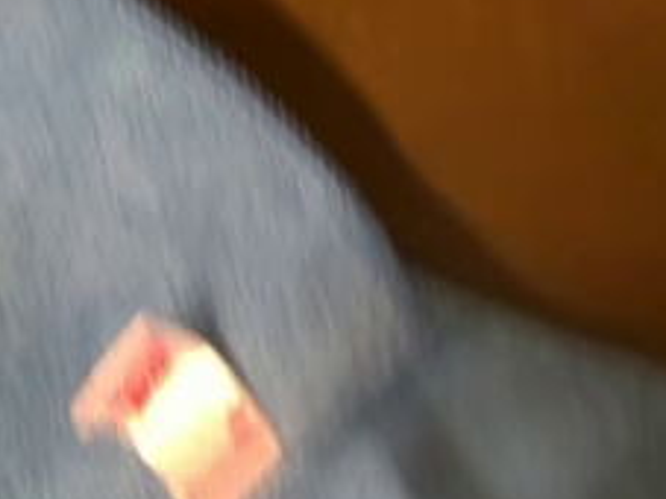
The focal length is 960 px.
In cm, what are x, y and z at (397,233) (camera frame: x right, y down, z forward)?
(1.0, -0.2, 16.4)

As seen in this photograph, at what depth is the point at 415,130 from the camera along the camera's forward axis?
0.547 ft

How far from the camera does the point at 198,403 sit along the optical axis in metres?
0.16

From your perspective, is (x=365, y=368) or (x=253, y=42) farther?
(x=253, y=42)

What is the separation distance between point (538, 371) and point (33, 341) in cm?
9.0

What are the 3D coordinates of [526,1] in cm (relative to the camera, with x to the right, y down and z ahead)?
(3.1, -4.0, 16.6)

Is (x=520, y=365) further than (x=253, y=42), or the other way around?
(x=253, y=42)

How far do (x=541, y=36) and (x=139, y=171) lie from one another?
2.80 inches

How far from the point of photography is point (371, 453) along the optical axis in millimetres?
156

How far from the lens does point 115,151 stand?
6.71 inches

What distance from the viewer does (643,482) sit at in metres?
0.14

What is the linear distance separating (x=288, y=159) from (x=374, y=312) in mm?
30

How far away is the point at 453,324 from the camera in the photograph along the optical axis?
158 millimetres

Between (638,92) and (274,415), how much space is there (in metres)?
0.08

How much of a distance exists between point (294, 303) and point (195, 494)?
0.121ft

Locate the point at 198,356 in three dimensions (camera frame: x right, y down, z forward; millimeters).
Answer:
(-24, 19, 163)

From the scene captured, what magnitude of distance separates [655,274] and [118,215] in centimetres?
9.0

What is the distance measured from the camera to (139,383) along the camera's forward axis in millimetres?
165

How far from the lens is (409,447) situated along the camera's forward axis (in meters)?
0.15

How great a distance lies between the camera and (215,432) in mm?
160
